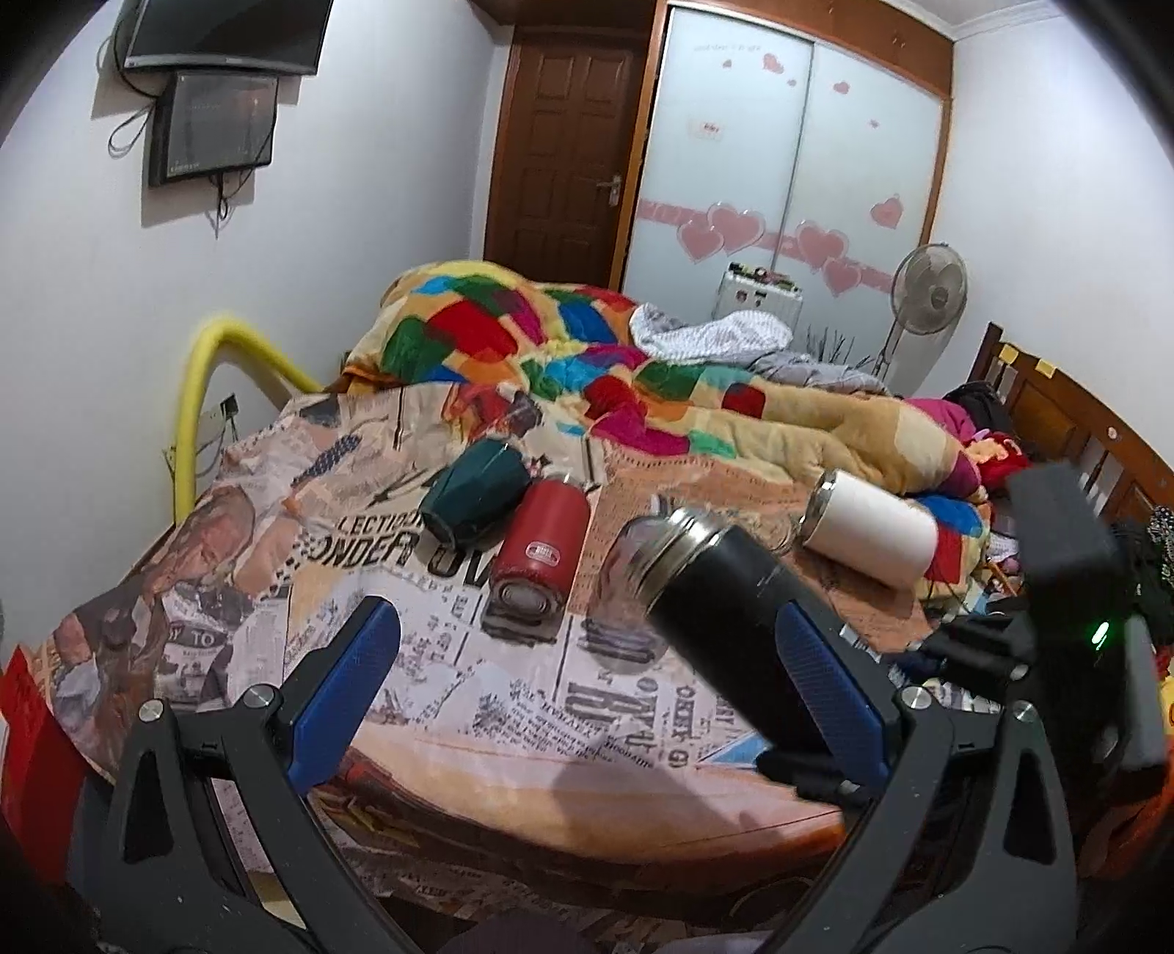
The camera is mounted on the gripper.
Under the convention that brightness falls off with distance from the lens in a depth image, which object shows up more dimly, the red flask or the yellow tube? Format: JSON
Answer:
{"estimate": "the yellow tube"}
A laser rangefinder at the camera fires one pulse that strikes both the yellow tube and the red flask. Does the reflection off the yellow tube come back earlier? Format: JSON
Answer:
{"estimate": "no"}
If air were blown at the yellow tube from the photo's middle outward, which way would the yellow tube be pushed, right or left? Format: JSON
Answer:
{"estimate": "left"}
If the yellow tube were nudged away from the picture's centre line, which way would it travel, left or right? Format: JSON
Answer:
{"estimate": "left"}
